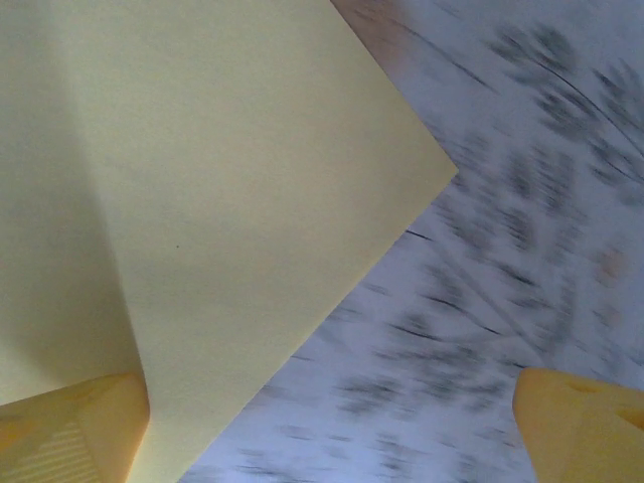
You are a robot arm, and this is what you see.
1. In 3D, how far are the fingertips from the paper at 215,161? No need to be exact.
6 centimetres
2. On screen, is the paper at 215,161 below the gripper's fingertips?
no
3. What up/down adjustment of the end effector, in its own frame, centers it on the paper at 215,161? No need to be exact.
up 5 centimetres
